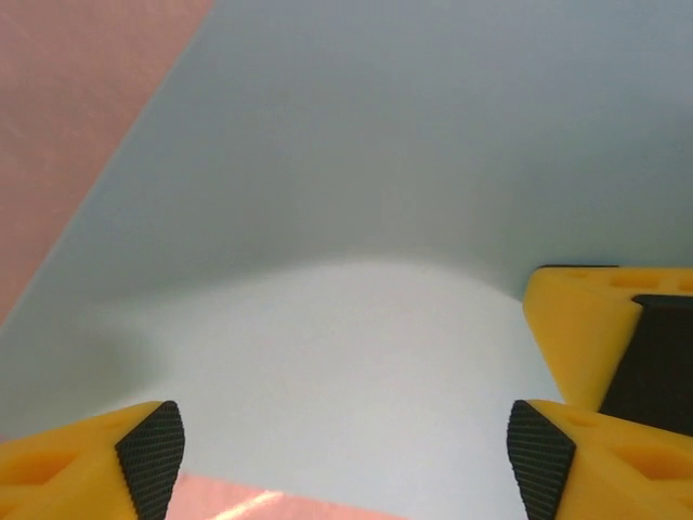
The picture puts the spot at pixel 652,430 at a depth of 7 centimetres.
The distance from the camera to the spot at pixel 23,365 is 9 centimetres.
Seen from the camera, the spot at pixel 423,15 lies further off than the spot at pixel 116,190 by about 3 centimetres.
The distance of the spot at pixel 652,430 from the spot at pixel 116,190 is about 11 centimetres.
From where the picture was taken, the spot at pixel 194,356 is about 11 centimetres away.
